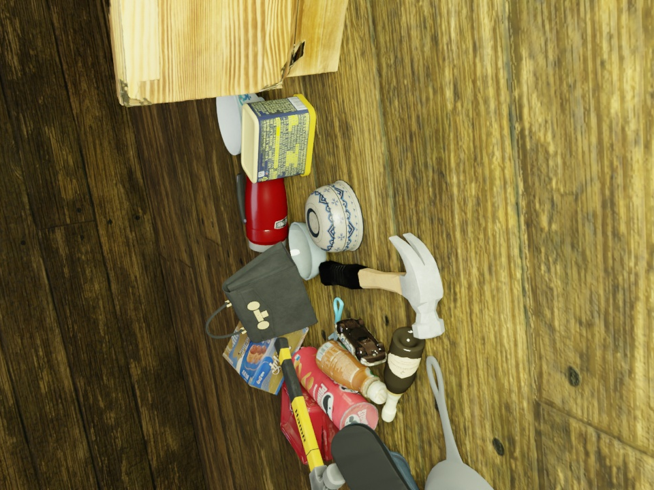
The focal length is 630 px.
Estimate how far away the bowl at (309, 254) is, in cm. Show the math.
Opposite edges: (292, 222), (318, 274)
Actual size across the line of sight ≈ 10.4 cm
Size in pixels = √((318 - 292)² + (274 - 222)²) = 58 px
Distance = focal length × actual size / size in pixels = 630 × 10.4 / 58 = 113.0 cm
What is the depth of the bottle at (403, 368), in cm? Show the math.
Opposite edges: (410, 327), (387, 422)
Actual size across the line of sight ≈ 14.3 cm
Size in pixels = √((410 - 387)² + (422 - 327)²) = 98 px
Distance = focal length × actual size / size in pixels = 630 × 14.3 / 98 = 91.9 cm
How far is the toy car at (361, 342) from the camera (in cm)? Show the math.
Opposite edges: (339, 320), (383, 363)
Actual size across the line of sight ≈ 9.8 cm
Size in pixels = √((383 - 339)² + (363 - 320)²) = 62 px
Distance = focal length × actual size / size in pixels = 630 × 9.8 / 62 = 99.6 cm
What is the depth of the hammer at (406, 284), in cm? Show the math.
Opposite edges: (321, 262), (443, 333)
Actual size across the line of sight ≈ 20.9 cm
Size in pixels = √((443 - 321)² + (333 - 262)²) = 141 px
Distance = focal length × actual size / size in pixels = 630 × 20.9 / 141 = 93.4 cm
